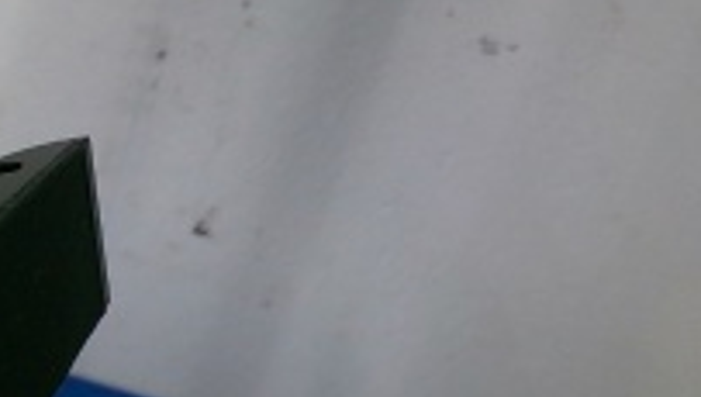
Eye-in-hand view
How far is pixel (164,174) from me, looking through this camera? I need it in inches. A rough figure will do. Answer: 13 inches
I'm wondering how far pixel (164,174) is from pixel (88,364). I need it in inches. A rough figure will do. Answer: 4 inches
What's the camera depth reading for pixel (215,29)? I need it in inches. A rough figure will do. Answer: 12 inches
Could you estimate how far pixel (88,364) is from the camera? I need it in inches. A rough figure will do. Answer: 13 inches
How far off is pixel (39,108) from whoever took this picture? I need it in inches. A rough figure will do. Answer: 13 inches
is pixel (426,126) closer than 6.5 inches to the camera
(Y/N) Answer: N
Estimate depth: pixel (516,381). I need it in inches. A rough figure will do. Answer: 13 inches
